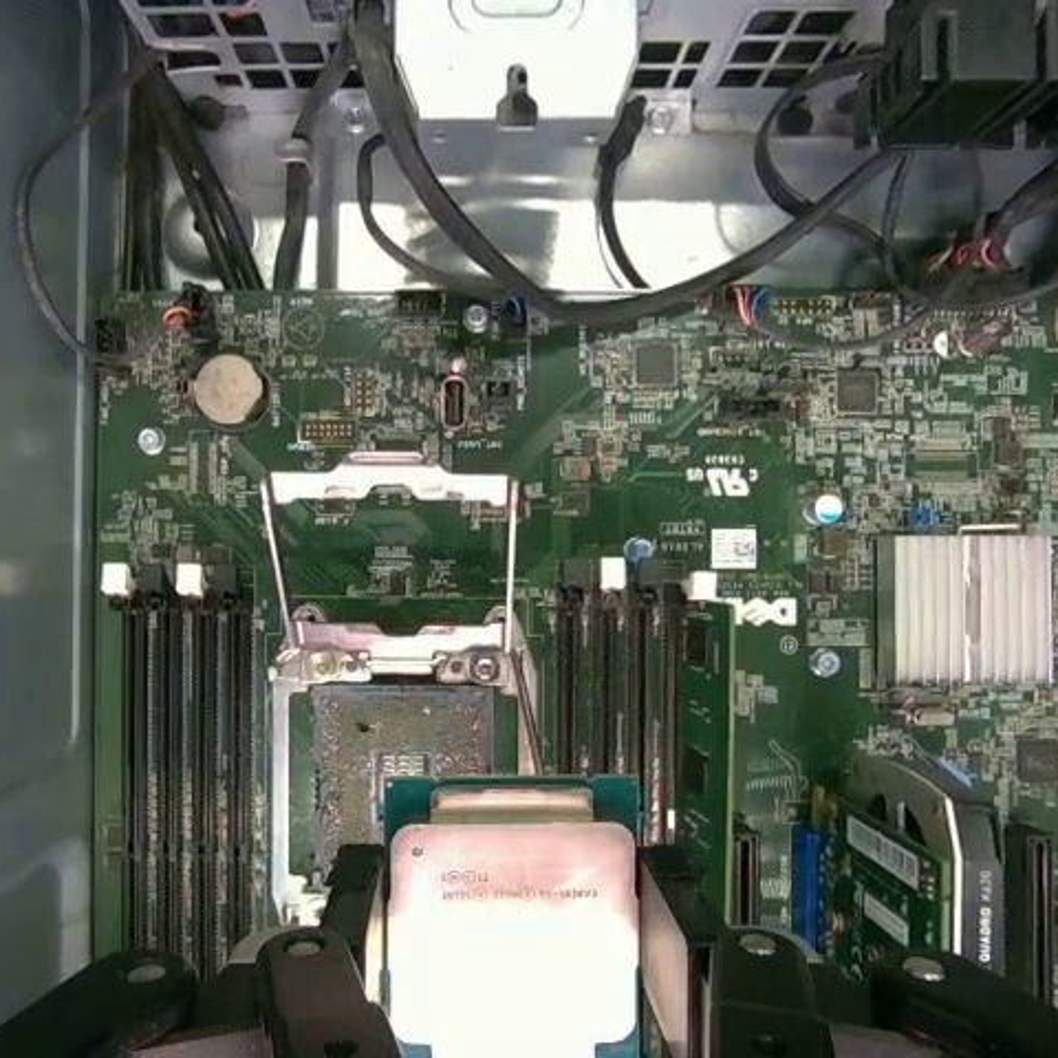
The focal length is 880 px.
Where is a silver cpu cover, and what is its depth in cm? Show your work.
Location: (966, 600)
Edges: (880, 609), (1052, 609)
Size in the image = 1052 - 880 = 172 px
Real size ≈ 4.7 cm
Distance = focal length · real size / size in the image = 880 · 4.7 / 172 = 24.0 cm
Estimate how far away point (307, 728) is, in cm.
24.9
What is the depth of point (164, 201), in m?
0.271
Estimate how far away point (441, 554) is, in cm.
25.2
